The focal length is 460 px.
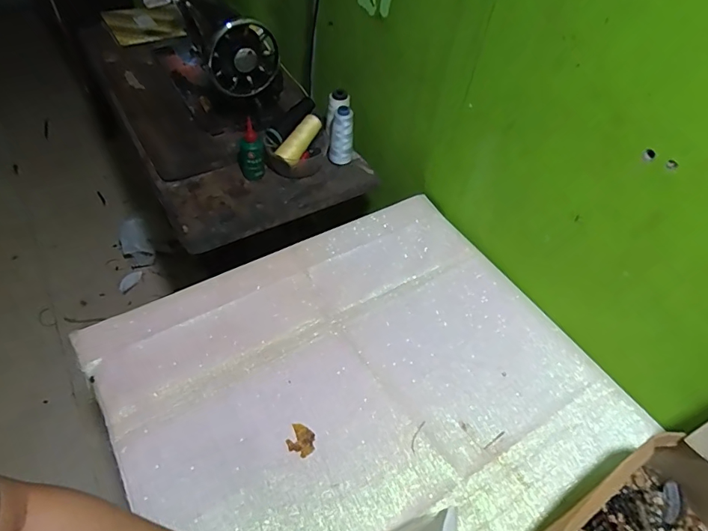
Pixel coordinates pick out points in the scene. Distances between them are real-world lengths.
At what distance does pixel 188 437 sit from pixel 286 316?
0.675ft

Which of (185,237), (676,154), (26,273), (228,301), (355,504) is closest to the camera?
(676,154)

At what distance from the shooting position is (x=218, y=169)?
2.844ft

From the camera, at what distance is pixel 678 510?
0.514 meters

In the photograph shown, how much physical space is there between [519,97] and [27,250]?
5.521 feet

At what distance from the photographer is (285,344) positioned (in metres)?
0.647

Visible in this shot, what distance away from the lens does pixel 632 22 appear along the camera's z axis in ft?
1.509

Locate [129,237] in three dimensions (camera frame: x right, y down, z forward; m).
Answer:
(-0.760, -0.094, 1.523)

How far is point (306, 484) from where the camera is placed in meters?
0.533

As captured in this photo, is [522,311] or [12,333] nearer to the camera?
[522,311]

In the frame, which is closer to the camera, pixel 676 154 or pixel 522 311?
pixel 676 154

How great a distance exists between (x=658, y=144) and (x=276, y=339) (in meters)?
0.513

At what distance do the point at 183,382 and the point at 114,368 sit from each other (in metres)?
0.097

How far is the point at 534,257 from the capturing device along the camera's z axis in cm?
69.0

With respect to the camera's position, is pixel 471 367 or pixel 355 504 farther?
pixel 471 367

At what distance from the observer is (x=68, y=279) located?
5.268 feet

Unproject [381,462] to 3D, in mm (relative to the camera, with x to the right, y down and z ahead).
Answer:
(33, 237, 555)

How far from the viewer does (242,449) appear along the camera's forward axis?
1.805 feet

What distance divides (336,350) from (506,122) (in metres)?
0.394

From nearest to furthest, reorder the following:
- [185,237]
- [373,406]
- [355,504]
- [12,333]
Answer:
[355,504] → [373,406] → [185,237] → [12,333]

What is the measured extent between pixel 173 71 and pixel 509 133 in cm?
79.3

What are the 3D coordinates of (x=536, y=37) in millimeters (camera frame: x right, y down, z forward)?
(216, -271, 545)

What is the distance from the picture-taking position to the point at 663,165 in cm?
48.1
